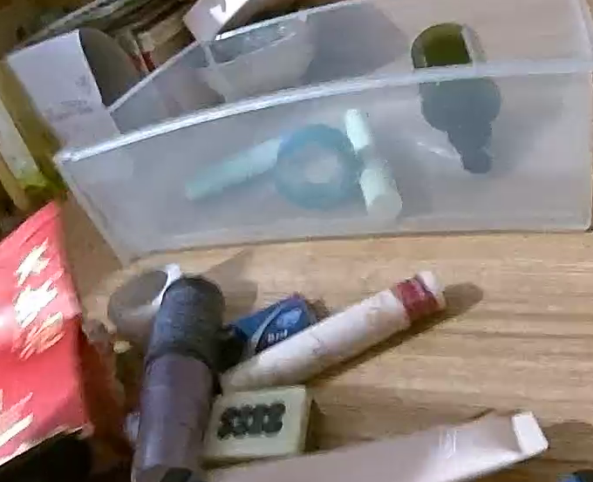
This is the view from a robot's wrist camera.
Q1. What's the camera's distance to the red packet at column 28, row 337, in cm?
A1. 19.7 centimetres

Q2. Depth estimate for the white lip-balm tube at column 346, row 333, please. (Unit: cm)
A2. 18.1 centimetres

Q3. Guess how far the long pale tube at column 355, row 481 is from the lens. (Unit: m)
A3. 0.124 metres

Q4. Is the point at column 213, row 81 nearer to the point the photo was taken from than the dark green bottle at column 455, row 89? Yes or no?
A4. no

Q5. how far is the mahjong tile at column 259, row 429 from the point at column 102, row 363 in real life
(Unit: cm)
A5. 7.0 centimetres

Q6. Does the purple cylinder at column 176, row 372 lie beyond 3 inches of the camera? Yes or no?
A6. yes

